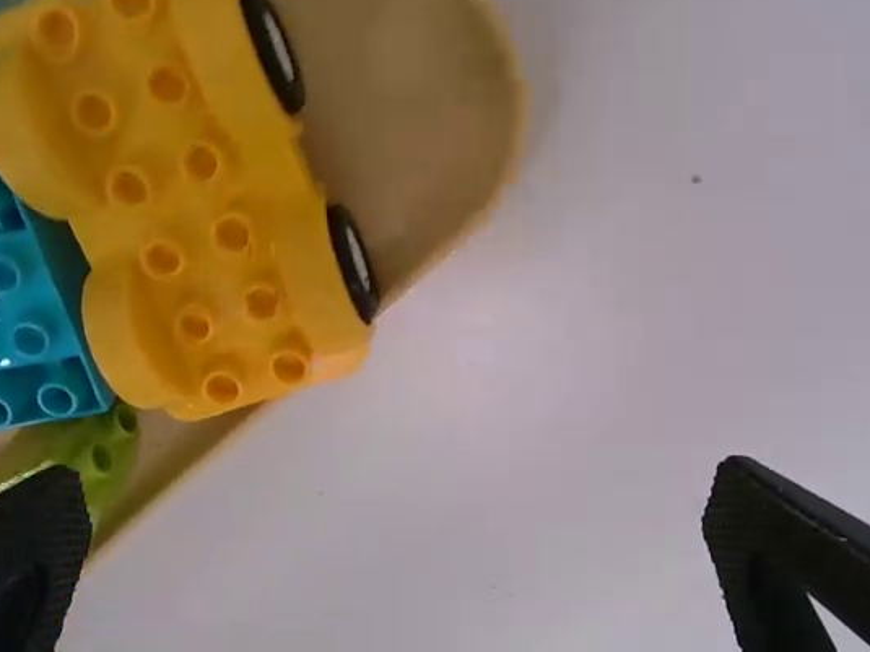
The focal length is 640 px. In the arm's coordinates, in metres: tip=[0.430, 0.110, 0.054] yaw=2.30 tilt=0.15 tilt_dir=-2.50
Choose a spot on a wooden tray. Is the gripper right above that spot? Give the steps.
Wooden tray: pixel (379, 52)
Where the gripper would land: (391, 309)
Offset right in the image ~ -0.002 m
Offset up in the image ~ 0.065 m
Image right, in the arm's axes = (cos(yaw), sin(yaw)) = (cos(2.30), sin(2.30)) = (-0.666, 0.746)
Image up, in the arm's axes = (-sin(yaw), cos(yaw)) = (-0.746, -0.666)
Move = offset right * image right + offset up * image up = -0.002 * (-0.666, 0.746) + 0.065 * (-0.746, -0.666) = (-0.047, -0.045) m
Goal = tip + move = (0.430, 0.110) + (-0.047, -0.045) = (0.383, 0.065) m
Distance to move = sqrt((-0.047)**2 + (-0.045)**2) = 0.065 m
Lined up (within 0.02 m)? 0.065 >= 0.02, so no
